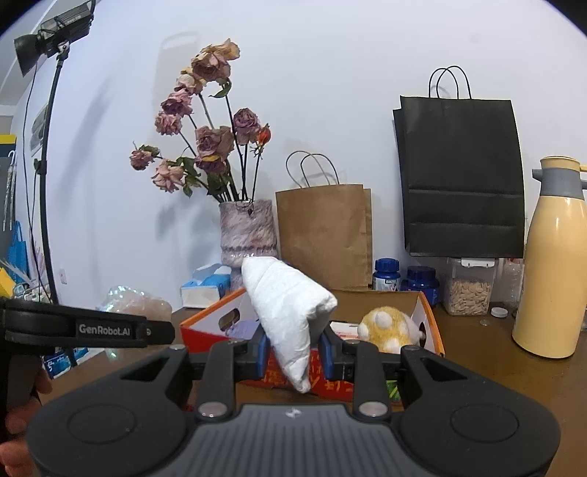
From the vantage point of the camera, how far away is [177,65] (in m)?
0.672

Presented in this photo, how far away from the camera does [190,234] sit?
30.47 inches

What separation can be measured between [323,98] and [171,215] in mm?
560

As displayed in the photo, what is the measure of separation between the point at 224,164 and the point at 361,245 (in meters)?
0.326

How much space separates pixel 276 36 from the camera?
0.559 m

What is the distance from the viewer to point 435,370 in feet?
0.250

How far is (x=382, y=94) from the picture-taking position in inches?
20.76

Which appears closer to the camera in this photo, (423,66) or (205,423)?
(205,423)

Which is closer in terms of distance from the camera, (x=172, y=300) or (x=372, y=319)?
(x=372, y=319)

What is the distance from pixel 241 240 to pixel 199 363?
502 millimetres

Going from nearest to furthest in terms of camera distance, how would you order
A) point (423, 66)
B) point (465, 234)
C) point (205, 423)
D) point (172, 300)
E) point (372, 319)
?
point (205, 423)
point (372, 319)
point (465, 234)
point (423, 66)
point (172, 300)

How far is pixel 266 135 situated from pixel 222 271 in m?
0.390

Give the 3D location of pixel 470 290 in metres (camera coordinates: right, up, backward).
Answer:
(0.354, -0.051, -0.464)

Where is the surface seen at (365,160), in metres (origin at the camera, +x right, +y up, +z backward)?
(0.163, 0.241, -0.581)

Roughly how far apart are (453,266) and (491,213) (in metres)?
0.131

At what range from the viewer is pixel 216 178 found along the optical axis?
1.895 ft

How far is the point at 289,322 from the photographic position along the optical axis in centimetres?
11.1

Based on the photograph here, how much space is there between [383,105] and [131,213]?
34.22 inches

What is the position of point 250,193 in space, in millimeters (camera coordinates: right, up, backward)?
(-114, 184, -680)

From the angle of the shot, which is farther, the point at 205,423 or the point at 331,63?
the point at 331,63

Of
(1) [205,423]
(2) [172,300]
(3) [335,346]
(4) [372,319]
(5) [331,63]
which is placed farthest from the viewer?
(2) [172,300]

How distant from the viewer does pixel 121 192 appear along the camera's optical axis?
0.843 meters

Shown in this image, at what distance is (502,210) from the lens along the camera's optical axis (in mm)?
403
